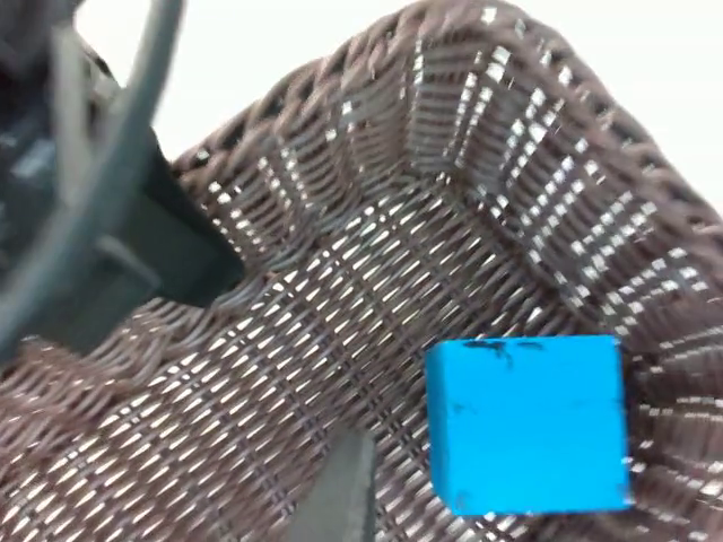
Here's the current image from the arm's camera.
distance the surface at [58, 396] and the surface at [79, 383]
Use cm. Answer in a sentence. The distance of the surface at [58, 396] from the surface at [79, 383] is about 1.0 centimetres.
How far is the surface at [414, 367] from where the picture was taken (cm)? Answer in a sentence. The surface at [414, 367] appears at a camera distance of 30.4 centimetres.
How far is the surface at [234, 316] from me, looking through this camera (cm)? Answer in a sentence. The z-distance from the camera to the surface at [234, 316] is 30.6 centimetres.
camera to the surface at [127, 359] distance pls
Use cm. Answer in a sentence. From the lens, the surface at [127, 359] is about 28.6 centimetres away.
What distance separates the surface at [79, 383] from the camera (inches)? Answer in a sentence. The surface at [79, 383] sits 11.1 inches from the camera.
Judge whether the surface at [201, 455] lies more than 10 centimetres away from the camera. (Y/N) Y.
